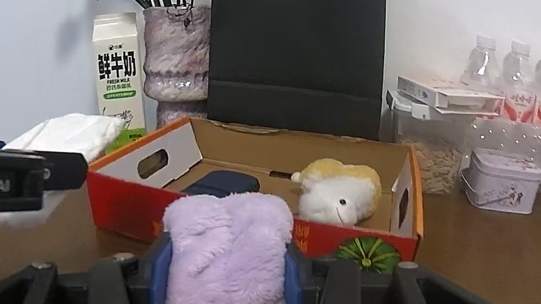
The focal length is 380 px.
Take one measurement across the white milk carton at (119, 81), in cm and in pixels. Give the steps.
True size ≈ 7.2 cm
Edge pixels: (96, 84), (142, 80)
Apparent size = sqrt((142 - 96)^2 + (84 - 80)^2) = 46 px
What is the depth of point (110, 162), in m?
0.411
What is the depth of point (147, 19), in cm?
54.8
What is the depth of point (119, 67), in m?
0.554
